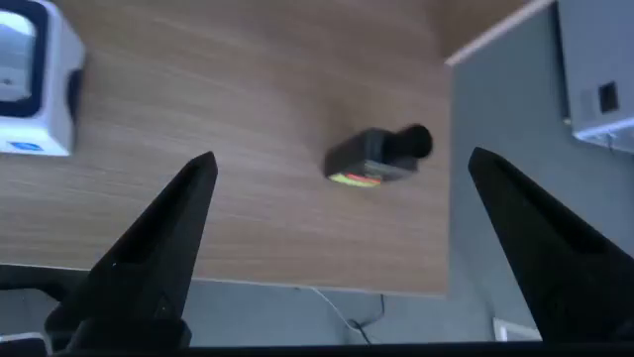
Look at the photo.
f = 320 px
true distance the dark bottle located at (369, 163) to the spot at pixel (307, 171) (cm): 9
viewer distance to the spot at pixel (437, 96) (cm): 45
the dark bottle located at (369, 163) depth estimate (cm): 29
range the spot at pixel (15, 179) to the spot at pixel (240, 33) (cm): 25
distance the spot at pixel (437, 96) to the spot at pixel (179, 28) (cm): 33
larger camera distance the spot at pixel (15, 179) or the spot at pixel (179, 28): spot at pixel (179, 28)
